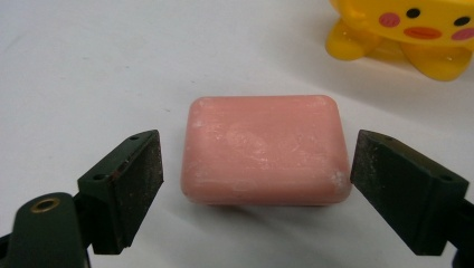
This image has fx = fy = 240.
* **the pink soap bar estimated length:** 7.5 centimeters
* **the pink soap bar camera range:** 11.0 centimeters
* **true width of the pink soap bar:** 5.2 centimeters
